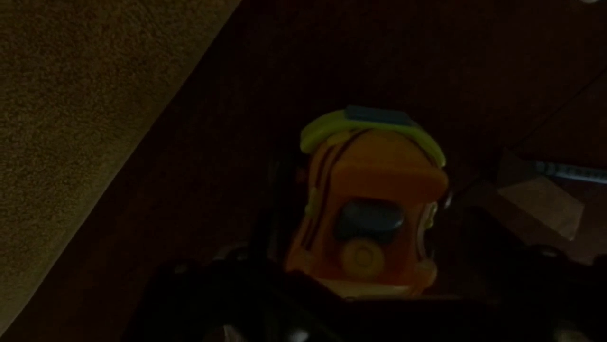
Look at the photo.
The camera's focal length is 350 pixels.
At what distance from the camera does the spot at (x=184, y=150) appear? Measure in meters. Depth: 0.201 m.
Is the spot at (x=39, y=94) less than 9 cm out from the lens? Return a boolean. false
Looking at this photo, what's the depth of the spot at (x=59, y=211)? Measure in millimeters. It's roughly 212 mm from the lens.
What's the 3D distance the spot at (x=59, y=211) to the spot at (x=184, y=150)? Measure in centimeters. roughly 8.8 cm
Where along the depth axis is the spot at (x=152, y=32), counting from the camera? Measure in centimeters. About 16.2 cm from the camera.
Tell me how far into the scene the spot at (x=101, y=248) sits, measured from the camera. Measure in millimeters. Estimated at 232 mm.
